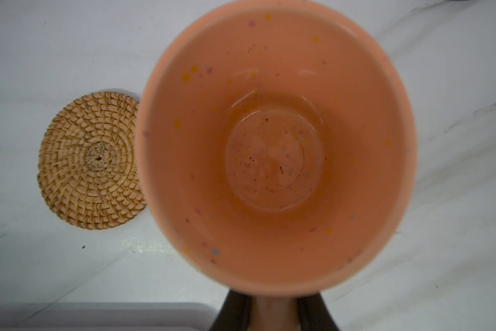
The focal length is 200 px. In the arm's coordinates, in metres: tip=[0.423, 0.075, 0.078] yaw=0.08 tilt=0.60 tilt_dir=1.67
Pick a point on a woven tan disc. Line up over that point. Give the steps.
Woven tan disc: pixel (88, 174)
Spot straight below the gripper: (273, 266)
Error right in the picture: about -0.155 m
Error up in the picture: about 0.045 m
Picture right, in the arm's axes = (cos(yaw), sin(yaw)) = (cos(0.08), sin(0.08)) = (0.997, 0.080)
Picture up, in the arm's axes = (-sin(yaw), cos(yaw)) = (-0.080, 0.997)
Move = error right * picture right + error up * picture up = -0.155 * (0.997, 0.080) + 0.045 * (-0.080, 0.997) = (-0.158, 0.032) m
New position = tip + move = (0.423, 0.075) + (-0.158, 0.032) = (0.265, 0.107) m
Length of the move = sqrt((-0.158)^2 + 0.032^2) = 0.161 m
Already lined up (within 0.02 m)? 0.161 >= 0.02, so no
